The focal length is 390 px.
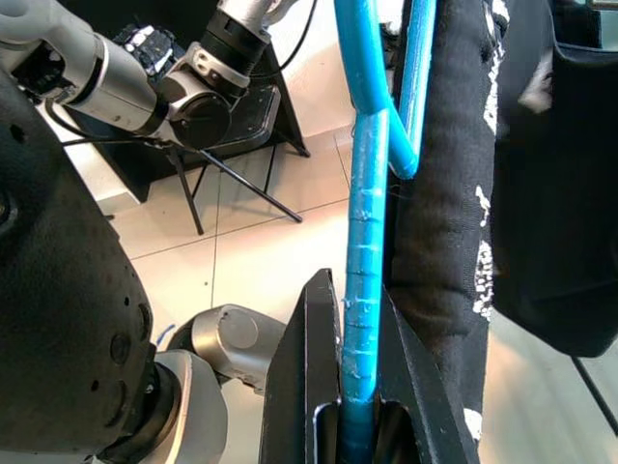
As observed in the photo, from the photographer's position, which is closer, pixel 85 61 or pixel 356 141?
pixel 356 141

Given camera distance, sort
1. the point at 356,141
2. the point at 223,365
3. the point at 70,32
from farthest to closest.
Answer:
the point at 223,365 > the point at 70,32 > the point at 356,141

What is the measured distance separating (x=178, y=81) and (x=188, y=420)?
1.007ft

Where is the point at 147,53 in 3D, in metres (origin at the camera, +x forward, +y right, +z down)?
(1.058, -0.437, -0.474)

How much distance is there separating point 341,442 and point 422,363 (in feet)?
0.07

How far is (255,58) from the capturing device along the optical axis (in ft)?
1.23

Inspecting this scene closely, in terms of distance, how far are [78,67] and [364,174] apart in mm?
311

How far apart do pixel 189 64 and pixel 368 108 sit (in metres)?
0.35

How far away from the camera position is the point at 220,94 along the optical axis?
1.247 feet

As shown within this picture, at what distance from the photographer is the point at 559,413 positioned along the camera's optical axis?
0.82 m

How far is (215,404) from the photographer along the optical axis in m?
0.39

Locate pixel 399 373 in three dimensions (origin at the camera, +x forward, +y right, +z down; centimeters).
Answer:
(7.0, 1.7, 2.7)

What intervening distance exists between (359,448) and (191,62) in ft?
1.23

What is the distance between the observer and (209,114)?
0.38 metres

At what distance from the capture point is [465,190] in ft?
0.41

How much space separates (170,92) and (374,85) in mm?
348

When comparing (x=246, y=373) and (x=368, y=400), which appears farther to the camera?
(x=246, y=373)

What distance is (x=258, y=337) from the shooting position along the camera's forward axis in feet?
1.58

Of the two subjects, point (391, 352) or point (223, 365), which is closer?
point (391, 352)

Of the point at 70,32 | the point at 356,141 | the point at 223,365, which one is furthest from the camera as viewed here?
the point at 223,365

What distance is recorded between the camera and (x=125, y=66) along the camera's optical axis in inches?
12.68

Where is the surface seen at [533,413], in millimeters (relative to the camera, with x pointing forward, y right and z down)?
(831, 492, 405)

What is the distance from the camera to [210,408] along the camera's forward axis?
0.38 meters
